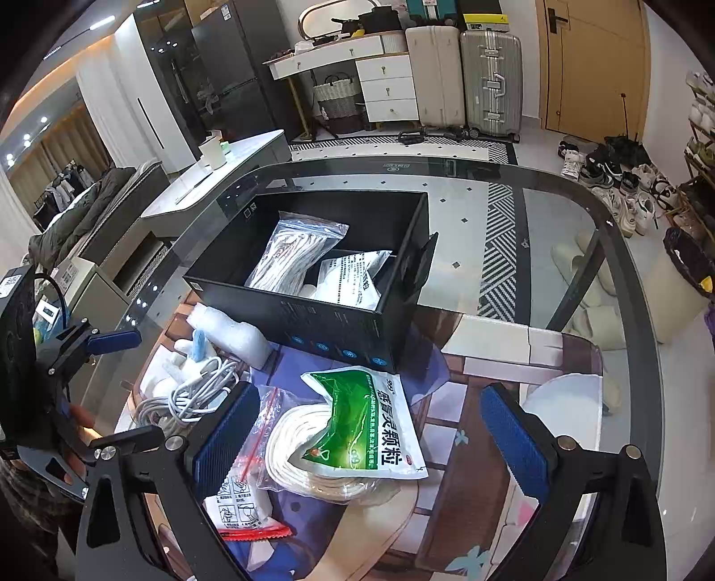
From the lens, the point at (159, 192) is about 130.1 cm away.
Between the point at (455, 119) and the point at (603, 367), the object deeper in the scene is the point at (455, 119).
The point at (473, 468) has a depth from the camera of 14.3 cm.
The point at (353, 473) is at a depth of 12.1 cm.
